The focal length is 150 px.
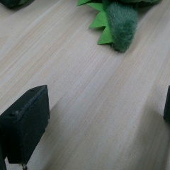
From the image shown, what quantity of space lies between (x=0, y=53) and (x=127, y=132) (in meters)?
0.120

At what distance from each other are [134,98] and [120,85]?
14 millimetres

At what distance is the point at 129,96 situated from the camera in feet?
0.360

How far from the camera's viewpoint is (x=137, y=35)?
138mm

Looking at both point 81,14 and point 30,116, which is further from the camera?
point 81,14

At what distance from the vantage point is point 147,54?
4.99 inches

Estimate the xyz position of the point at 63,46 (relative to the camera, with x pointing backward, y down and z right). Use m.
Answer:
(-0.135, -0.033, -0.018)

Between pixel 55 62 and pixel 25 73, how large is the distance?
0.024 metres

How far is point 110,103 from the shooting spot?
10.8 cm

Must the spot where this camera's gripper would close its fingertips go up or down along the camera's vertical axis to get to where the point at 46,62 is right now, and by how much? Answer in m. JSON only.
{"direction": "up", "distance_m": 0.026}

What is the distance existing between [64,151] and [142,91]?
68 mm

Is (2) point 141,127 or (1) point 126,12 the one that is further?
(1) point 126,12

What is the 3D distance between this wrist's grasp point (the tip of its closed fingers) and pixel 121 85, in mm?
14

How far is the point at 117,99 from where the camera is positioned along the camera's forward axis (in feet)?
0.359

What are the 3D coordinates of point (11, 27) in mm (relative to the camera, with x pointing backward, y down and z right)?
(-149, -55, -69)

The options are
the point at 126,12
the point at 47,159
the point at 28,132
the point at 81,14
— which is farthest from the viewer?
the point at 81,14

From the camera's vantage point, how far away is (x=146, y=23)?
14.4cm

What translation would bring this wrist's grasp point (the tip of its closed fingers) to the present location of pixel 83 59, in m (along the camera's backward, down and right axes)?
(-0.014, -0.028, -0.017)

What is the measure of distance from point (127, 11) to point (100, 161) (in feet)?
0.371

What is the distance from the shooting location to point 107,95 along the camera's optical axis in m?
0.111

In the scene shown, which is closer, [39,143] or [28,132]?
[28,132]

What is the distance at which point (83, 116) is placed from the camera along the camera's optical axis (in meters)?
0.105

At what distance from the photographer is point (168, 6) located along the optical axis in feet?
0.510

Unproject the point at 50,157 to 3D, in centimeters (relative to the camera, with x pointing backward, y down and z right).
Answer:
(-9.4, 4.4, -2.1)

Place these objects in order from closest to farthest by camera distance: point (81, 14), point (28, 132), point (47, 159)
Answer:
point (28, 132) → point (47, 159) → point (81, 14)

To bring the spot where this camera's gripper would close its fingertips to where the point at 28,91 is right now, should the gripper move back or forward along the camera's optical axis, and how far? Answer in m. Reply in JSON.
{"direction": "back", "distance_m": 0.032}

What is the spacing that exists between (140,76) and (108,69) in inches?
1.00
